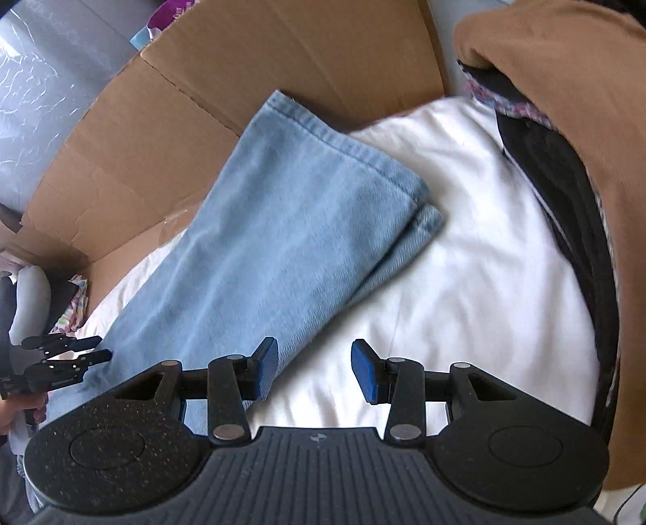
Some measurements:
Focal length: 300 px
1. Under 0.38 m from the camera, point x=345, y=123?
yes
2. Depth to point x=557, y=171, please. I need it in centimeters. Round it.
about 12 cm
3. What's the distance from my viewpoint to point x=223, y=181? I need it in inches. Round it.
about 13 in
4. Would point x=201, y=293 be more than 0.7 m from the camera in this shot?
no
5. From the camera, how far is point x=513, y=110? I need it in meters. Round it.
about 0.13 m
